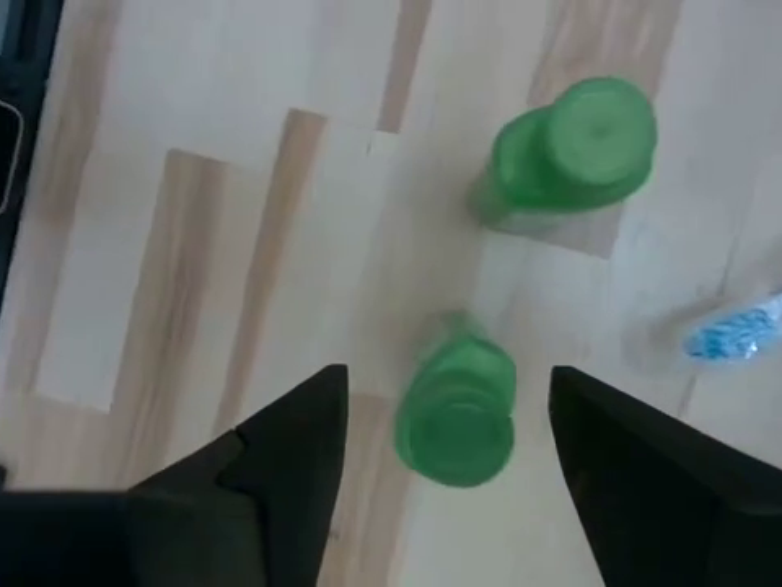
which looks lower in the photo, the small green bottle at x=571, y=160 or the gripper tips the gripper tips
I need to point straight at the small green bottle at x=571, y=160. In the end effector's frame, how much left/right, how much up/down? right 0.9 in and up 1.7 in
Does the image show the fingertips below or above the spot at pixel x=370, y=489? above
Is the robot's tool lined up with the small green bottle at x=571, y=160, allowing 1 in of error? no
